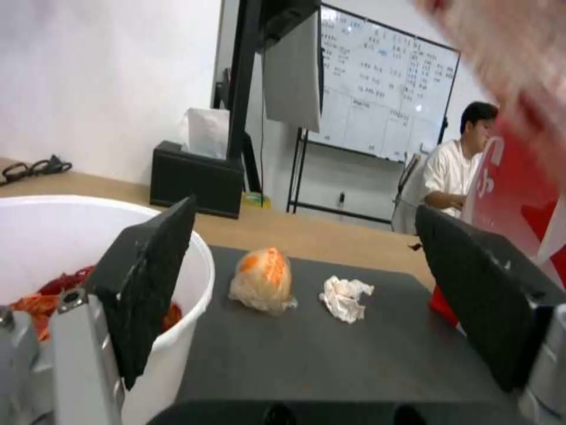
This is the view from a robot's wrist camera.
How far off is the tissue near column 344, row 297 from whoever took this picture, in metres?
0.434m
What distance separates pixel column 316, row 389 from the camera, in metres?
0.304m
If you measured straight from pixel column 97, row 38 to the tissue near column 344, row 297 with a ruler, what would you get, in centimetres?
68.0cm
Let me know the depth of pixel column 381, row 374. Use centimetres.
34.6cm
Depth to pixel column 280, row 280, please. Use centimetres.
39.7cm
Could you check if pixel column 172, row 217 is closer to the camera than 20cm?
Yep
